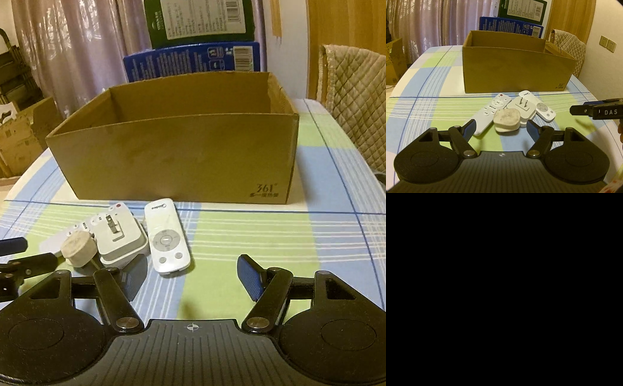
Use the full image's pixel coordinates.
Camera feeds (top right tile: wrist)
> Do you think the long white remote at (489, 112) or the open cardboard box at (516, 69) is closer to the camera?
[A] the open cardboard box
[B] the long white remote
[B]
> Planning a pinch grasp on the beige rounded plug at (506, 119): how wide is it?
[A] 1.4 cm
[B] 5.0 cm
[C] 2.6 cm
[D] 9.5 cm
[B]
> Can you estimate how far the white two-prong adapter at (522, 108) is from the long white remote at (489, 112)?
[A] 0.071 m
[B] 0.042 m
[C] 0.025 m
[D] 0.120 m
[A]
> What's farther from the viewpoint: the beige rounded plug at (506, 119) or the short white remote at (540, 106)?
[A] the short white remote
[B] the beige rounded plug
[A]
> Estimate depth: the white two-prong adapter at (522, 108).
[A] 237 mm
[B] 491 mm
[A]
